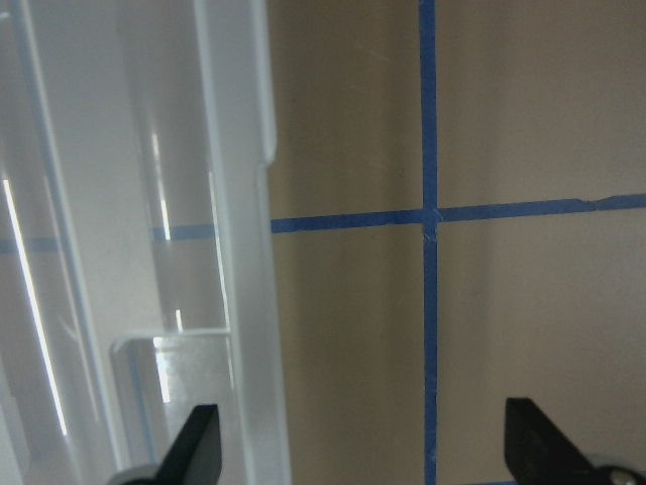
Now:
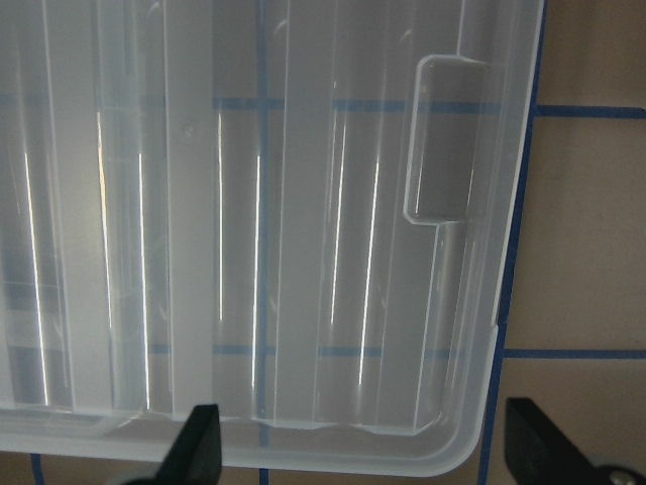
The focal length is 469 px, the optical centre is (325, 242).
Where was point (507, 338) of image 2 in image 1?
[439, 475]
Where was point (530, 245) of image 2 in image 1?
[453, 371]
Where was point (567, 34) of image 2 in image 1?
[469, 118]
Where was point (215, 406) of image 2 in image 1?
on the gripper
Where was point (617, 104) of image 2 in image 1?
[545, 197]
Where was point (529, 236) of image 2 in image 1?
[450, 362]
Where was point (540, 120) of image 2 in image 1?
[446, 227]
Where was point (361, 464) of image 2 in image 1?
out of view
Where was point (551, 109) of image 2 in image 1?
[458, 212]
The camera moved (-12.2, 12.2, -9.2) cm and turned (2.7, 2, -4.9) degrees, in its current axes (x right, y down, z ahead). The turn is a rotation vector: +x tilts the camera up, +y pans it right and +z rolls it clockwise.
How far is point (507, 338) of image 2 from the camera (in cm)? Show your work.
In image 1: (439, 475)
Lens distortion: small
Corrected for the turn = (439, 475) rotated by (-2.7, -2, 4.9) degrees = (403, 510)
Disparity in y = 510 - 338 = 172 px
Pixels from centre = 510 - 242 = 268 px
Depth = (focal length * move down - pixels from centre * move ahead) / disparity = (469 * 12.2 - 268 * (-9.2)) / 172 = (5721.8 - (-2465.6)) / 172 = 8187.4 / 172 = 47.6 cm
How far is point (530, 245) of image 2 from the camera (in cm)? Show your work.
In image 1: (453, 371)
Lens distortion: small
Corrected for the turn = (453, 371) rotated by (-2.7, -2, 4.9) degrees = (425, 404)
Disparity in y = 404 - 245 = 159 px
Pixels from centre = 404 - 242 = 162 px
Depth = (focal length * move down - pixels from centre * move ahead) / disparity = (469 * 12.2 - 162 * (-9.2)) / 159 = (5721.8 - (-1490.4)) / 159 = 7212.2 / 159 = 45.4 cm
